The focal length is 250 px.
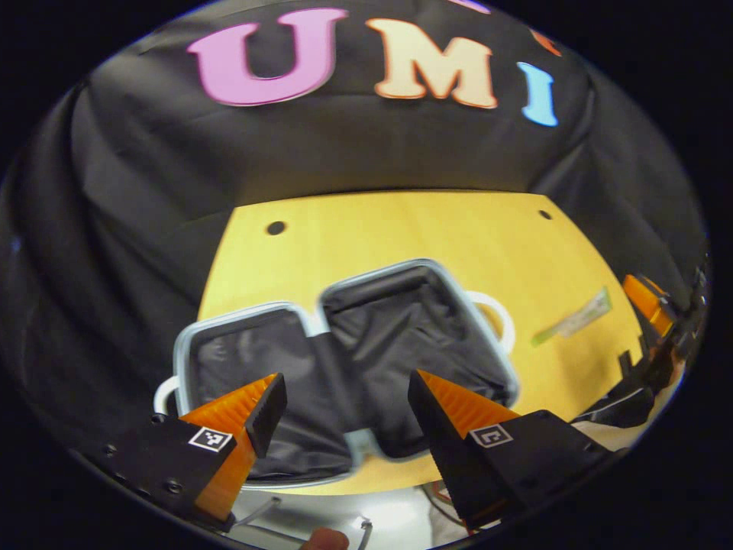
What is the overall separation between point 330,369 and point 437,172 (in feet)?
2.042

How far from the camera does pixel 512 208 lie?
69.8cm

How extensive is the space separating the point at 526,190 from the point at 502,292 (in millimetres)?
550

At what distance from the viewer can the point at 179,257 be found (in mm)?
659

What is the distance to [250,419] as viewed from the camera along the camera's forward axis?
0.079m

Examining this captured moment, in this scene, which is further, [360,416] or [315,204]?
[315,204]

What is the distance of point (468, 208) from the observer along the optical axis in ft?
2.181

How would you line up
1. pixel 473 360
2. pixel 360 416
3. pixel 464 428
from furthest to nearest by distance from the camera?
pixel 473 360, pixel 360 416, pixel 464 428

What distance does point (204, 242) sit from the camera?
67.3 centimetres

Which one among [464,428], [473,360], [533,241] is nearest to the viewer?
[464,428]

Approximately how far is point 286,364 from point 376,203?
51.8 centimetres

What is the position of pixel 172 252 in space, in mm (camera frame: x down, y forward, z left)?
(-91, 630, 645)

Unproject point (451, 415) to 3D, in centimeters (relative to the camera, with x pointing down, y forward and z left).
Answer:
(7.0, 8.6, -3.9)

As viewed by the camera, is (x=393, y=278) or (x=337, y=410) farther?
(x=393, y=278)

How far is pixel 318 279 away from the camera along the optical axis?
46.9cm

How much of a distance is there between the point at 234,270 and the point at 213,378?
0.902ft

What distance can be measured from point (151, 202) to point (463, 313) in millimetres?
837

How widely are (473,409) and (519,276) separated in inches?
20.72

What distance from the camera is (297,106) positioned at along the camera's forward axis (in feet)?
1.293

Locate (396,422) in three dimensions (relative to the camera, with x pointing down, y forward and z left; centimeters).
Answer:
(23.5, 28.4, -4.8)

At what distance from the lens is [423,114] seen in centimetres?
45.7

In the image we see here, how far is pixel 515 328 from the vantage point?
1.360 ft

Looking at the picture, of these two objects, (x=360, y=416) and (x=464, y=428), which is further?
(x=360, y=416)
